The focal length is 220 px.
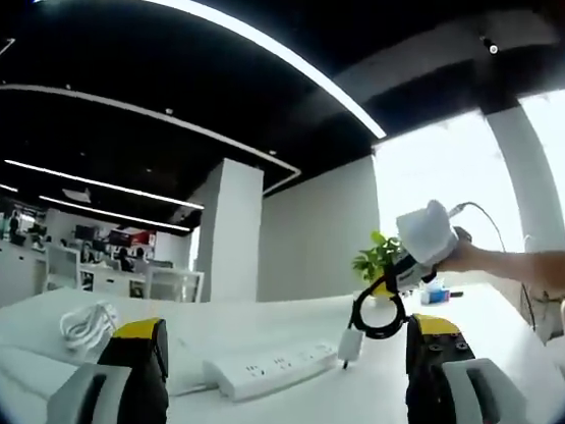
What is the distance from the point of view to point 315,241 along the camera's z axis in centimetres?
304.9

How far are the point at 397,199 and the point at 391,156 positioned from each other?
1.944 ft

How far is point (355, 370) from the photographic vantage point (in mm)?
249

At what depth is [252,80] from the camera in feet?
6.290

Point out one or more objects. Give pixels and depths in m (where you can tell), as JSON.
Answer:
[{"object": "white power strip", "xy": [272, 367], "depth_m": 0.224}, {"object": "white charger", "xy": [350, 346], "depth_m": 0.270}, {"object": "white desk", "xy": [282, 423]}, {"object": "potted plant", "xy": [379, 260], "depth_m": 0.909}, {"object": "black coiled cable", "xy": [379, 316]}]

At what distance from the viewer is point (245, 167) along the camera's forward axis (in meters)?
3.167

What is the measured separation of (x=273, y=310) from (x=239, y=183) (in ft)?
7.894

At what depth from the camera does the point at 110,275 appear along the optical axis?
62.04 inches

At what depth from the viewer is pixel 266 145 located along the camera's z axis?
294.1 cm

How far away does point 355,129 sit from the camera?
2.562 m

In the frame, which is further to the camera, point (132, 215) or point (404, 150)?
point (132, 215)

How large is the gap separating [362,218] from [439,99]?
182.7 centimetres

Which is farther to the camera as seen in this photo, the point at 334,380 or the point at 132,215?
the point at 132,215

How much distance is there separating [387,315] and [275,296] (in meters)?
2.988

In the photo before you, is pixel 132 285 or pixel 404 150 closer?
pixel 132 285

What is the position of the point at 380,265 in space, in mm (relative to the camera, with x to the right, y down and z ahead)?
(453, 244, 901)

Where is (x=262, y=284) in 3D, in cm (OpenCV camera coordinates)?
(-37.0, 132.0, 374.1)

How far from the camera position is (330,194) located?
9.948 ft
